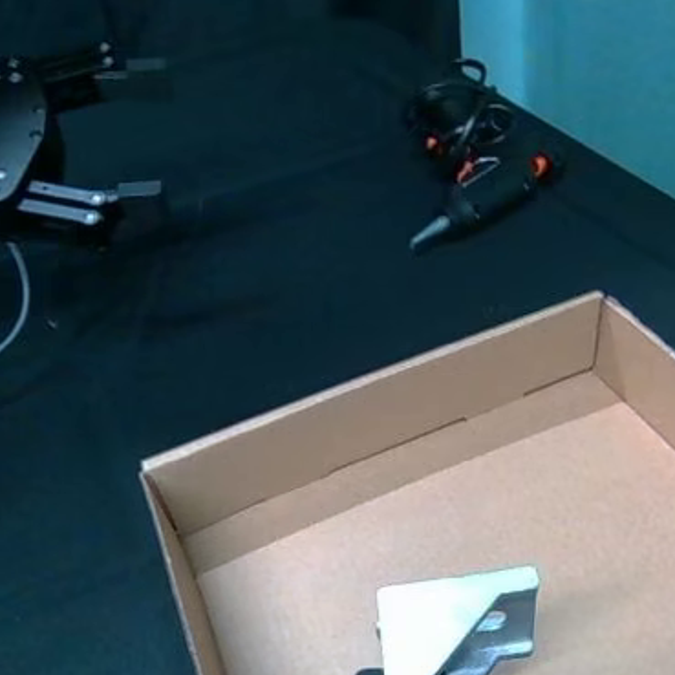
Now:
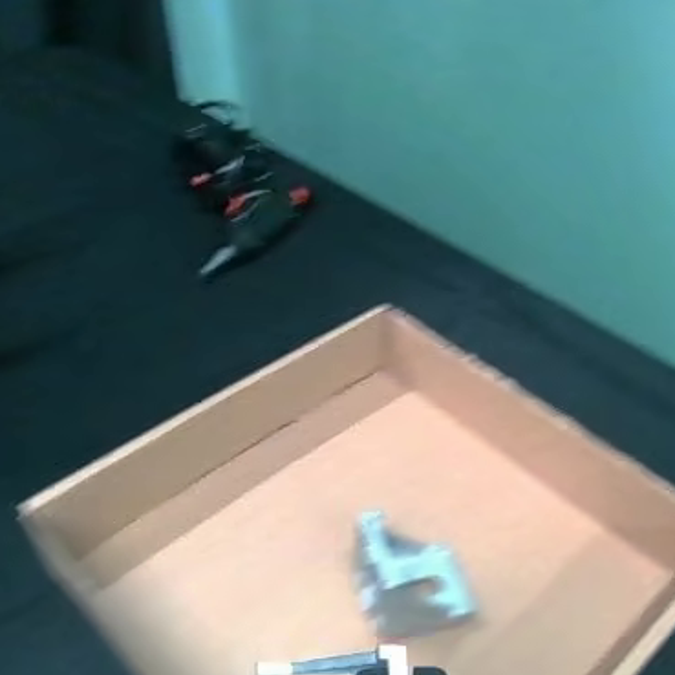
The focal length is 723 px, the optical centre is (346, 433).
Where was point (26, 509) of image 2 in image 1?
[143, 468]
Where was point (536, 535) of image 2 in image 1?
out of view
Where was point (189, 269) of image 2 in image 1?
[405, 241]
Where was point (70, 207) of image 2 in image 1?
[301, 171]
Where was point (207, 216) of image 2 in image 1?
[438, 185]
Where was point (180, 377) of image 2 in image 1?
[358, 354]
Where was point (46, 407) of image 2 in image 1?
[219, 368]
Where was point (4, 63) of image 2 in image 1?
[282, 34]
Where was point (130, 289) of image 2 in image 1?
[334, 257]
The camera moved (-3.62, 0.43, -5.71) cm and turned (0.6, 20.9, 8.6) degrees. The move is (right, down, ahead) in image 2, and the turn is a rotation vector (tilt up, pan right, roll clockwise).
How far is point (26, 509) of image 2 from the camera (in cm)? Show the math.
Match in image 1: (143, 468)
Lens distortion: small
Without the rotation = (143, 468) rotated by (-0.6, -20.9, -8.6) degrees = (-179, 542)
Shift in x = -179 − 26 = -205 px
Pixels from centre = -179 − 346 = -525 px
Depth = (focal length × move right − pixels from centre × move ahead) / shift = (723 × (-3.62) − (-525) × (-5.71)) / (-205) = (-2617.26 − 2997.75) / (-205) = -5615.01 / (-205) = 27.4 cm
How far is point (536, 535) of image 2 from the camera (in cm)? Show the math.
Match in image 1: out of view, so can't triangulate
Estimated depth ≈ 32.7 cm
